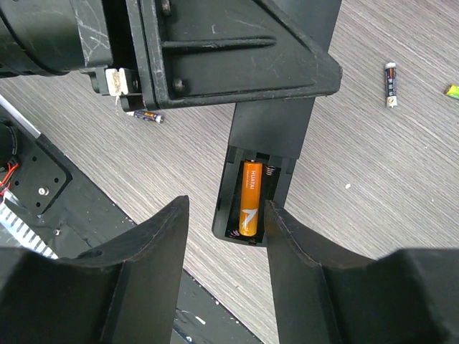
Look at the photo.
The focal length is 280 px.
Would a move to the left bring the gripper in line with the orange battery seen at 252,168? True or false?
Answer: False
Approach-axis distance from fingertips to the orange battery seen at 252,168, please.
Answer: 13 millimeters
